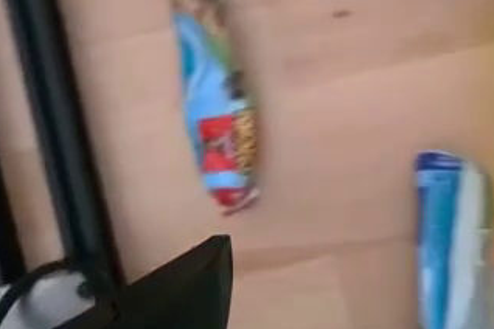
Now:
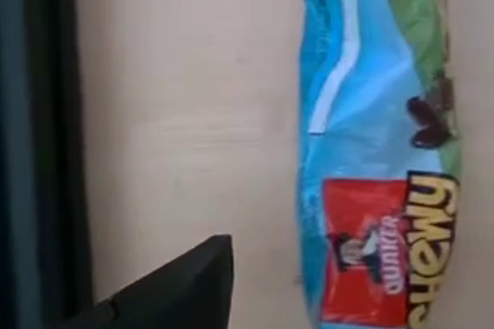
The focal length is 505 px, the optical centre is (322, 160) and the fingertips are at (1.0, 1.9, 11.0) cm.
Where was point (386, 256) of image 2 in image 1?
[226, 144]
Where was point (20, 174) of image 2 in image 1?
[67, 148]
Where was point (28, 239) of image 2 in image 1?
[76, 178]
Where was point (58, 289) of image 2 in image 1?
[93, 200]
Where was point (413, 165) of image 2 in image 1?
[233, 107]
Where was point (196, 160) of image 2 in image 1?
[144, 127]
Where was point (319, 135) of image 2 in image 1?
[192, 101]
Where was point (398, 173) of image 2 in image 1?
[227, 112]
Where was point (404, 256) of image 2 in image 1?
[235, 143]
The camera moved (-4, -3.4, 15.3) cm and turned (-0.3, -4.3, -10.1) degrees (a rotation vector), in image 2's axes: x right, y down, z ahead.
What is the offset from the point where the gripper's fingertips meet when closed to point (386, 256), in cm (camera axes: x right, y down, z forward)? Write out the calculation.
In image 1: (226, 144)
Lens distortion: small
Without the rotation = (226, 144) rotated by (0.3, 4.3, 10.1) degrees = (269, 128)
Shift in y = 128 - 256 = -128 px
Pixels from centre = 128 - 160 = -32 px
Depth = (focal length * move down - pixels from centre * move ahead) / shift = (505 * (-3.4) - (-32) * 15.3) / (-128) = (-1717 - (-489.6)) / (-128) = -1227.4 / (-128) = 9.6 cm
Right of the camera = (x - centre x) * depth / focal length = (386 - 322) * 9.6 / 505 = 1.2 cm
Down from the camera = (y - centre y) * depth / focal length = (256 - 160) * 9.6 / 505 = 1.8 cm
Offset = (right, down, depth) - fingertips = (1.2, 1.8, 9.6) - (1.0, 1.9, 11.0) = (0.2, -0.1, -1.4) cm
Is that point where the fingertips would close? yes
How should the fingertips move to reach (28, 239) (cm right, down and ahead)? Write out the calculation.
In image 1: (76, 178)
Lens distortion: small
Without the rotation = (76, 178) rotated by (0.3, 4.3, 10.1) degrees = (122, 136)
Shift in y = 136 - 239 = -103 px
Pixels from centre = 136 - 160 = -24 px
Depth = (focal length * move down - pixels from centre * move ahead) / shift = (505 * (-3.4) - (-24) * 15.3) / (-103) = (-1717 - (-367.2)) / (-103) = -1349.8 / (-103) = 13.1 cm
Right of the camera = (x - centre x) * depth / focal length = (28 - 322) * 13.1 / 505 = -7.6 cm
Down from the camera = (y - centre y) * depth / focal length = (239 - 160) * 13.1 / 505 = 2.0 cm
Offset = (right, down, depth) - fingertips = (-7.6, 2.0, 13.1) - (1.0, 1.9, 11.0) = (-8.6, 0.1, 2.1) cm
Is that point where the fingertips would close? no
